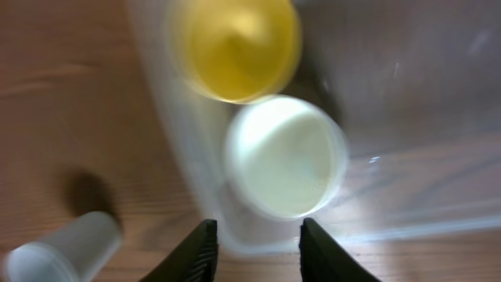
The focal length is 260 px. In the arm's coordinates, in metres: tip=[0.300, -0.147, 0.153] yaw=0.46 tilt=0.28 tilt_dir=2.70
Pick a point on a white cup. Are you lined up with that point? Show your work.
White cup: pixel (287, 150)
Going straight down, the gripper lands at: (271, 165)
Offset right in the image ~ 0.011 m
Offset up in the image ~ 0.010 m
Image right, in the arm's axes = (cos(yaw), sin(yaw)) = (cos(0.46), sin(0.46)) = (0.896, 0.444)
Image up, in the arm's axes = (-sin(yaw), cos(yaw)) = (-0.444, 0.896)
Move = offset right * image right + offset up * image up = 0.011 * (0.896, 0.444) + 0.010 * (-0.444, 0.896) = (0.005, 0.014) m
Goal = tip + move = (0.300, -0.147) + (0.005, 0.014) = (0.305, -0.133) m
Distance to move = sqrt(0.005**2 + 0.014**2) = 0.015 m
Lined up (within 0.02 m)? 0.015 < 0.02, so yes
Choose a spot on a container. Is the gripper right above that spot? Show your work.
Container: pixel (415, 110)
Going straight down, the gripper lands at: (271, 165)
Offset right in the image ~ 0.120 m
Offset up in the image ~ 0.030 m
Image right, in the arm's axes = (cos(yaw), sin(yaw)) = (cos(0.46), sin(0.46)) = (0.896, 0.444)
Image up, in the arm's axes = (-sin(yaw), cos(yaw)) = (-0.444, 0.896)
Move = offset right * image right + offset up * image up = 0.120 * (0.896, 0.444) + 0.030 * (-0.444, 0.896) = (0.094, 0.080) m
Goal = tip + move = (0.300, -0.147) + (0.094, 0.080) = (0.394, -0.067) m
Distance to move = sqrt(0.094**2 + 0.080**2) = 0.123 m
Lined up (within 0.02 m)? 0.123 >= 0.02, so no
